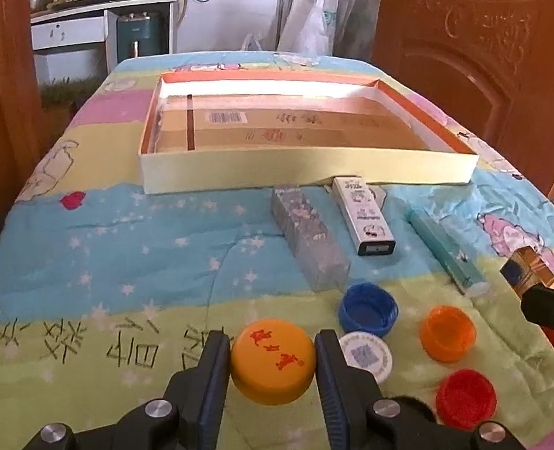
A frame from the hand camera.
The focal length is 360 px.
The tray at <307, 175> appears at a camera distance of 0.27 m.
The surface at <302, 255> appears at a camera distance of 0.20 m.
The yellow cap at <273, 368> appears at a camera distance of 0.11 m.
The surface at <201, 192> appears at a camera distance of 0.26 m.
The surface at <74, 62> appears at a camera distance of 1.63 m.
The surface at <89, 316> appears at a camera distance of 0.16 m.
Looking at the surface at <155, 51> and the surface at <59, 410>, the camera sits closer to the surface at <59, 410>.
Judging by eye, the surface at <220, 36> is 1.91 m from the camera.
